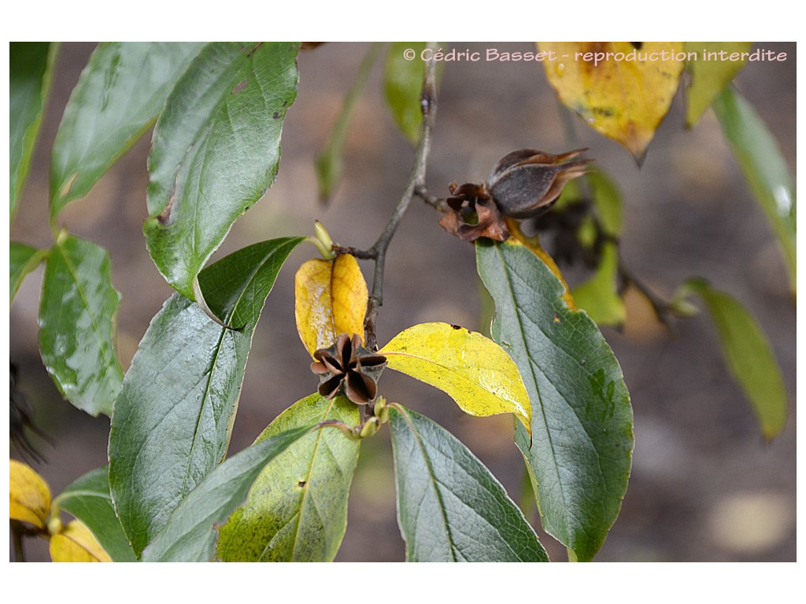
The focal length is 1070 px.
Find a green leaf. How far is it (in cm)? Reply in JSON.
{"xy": [563, 399], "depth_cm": 19.6}
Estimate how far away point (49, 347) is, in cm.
21.5
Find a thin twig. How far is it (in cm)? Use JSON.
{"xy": [404, 200], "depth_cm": 20.8}
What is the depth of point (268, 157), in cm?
18.1
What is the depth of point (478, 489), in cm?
18.6
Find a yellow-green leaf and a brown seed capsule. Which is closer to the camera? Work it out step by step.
Yellow-green leaf: pixel (746, 355), depth ≈ 28.6 cm
Brown seed capsule: pixel (510, 193), depth ≈ 20.2 cm
Depths: 20.2 < 28.6
Closer to the camera: brown seed capsule
